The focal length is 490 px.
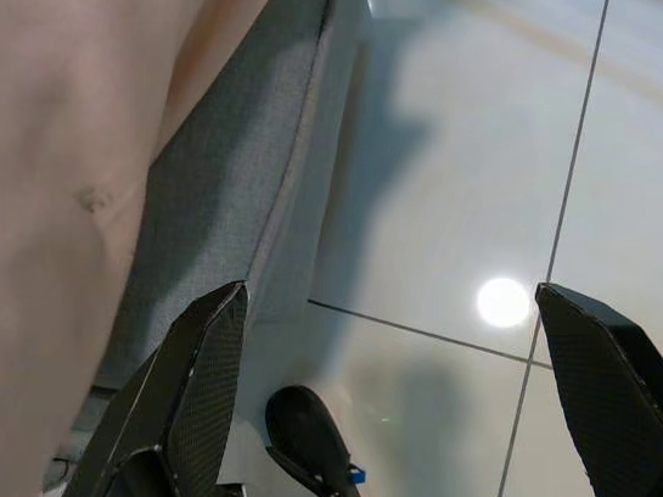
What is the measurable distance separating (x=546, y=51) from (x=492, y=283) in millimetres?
314

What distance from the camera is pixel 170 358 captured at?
8.3 centimetres

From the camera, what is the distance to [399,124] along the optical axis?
24.44 inches

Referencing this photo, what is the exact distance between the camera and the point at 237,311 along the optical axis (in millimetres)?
107

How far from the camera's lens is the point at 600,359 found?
85 millimetres

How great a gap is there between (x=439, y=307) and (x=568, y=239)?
17.6 cm

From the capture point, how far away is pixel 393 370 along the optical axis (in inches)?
23.05

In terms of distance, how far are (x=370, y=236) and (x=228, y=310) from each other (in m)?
0.517

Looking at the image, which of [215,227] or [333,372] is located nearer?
[215,227]

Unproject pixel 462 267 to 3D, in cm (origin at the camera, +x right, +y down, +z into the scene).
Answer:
(16.1, 2.2, 58.7)

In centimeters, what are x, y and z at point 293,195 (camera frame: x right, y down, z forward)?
(-1.9, -2.7, 24.8)

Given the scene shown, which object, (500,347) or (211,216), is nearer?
(211,216)

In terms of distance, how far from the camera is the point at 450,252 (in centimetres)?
59.2

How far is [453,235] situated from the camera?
23.40 inches

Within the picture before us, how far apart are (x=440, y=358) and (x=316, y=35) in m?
0.429

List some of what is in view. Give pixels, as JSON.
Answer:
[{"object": "pillow", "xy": [50, 130]}]

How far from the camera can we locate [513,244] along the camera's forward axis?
58.2 centimetres
